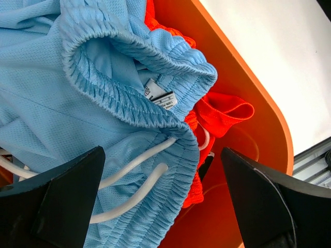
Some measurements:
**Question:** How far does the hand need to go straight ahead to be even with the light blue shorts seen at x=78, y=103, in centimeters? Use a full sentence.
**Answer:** The along-axis distance from the fingertips to the light blue shorts seen at x=78, y=103 works out to 4.1 centimeters.

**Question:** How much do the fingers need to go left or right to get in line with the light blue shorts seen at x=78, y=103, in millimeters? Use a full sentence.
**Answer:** I need to move sideways to line up with the light blue shorts seen at x=78, y=103, and the move is 72 millimeters left.

